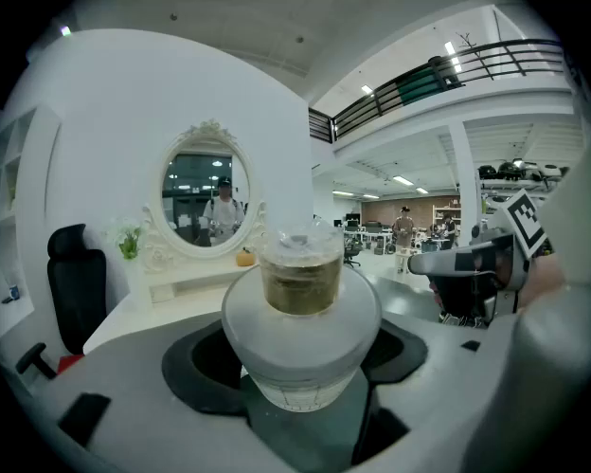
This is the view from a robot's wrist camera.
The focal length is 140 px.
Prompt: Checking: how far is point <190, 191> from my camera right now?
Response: Roughly 622 millimetres.

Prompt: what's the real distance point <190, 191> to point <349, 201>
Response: Just about 5026 millimetres.

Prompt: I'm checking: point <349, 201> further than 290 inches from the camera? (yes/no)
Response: no

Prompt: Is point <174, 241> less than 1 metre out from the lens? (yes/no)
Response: yes

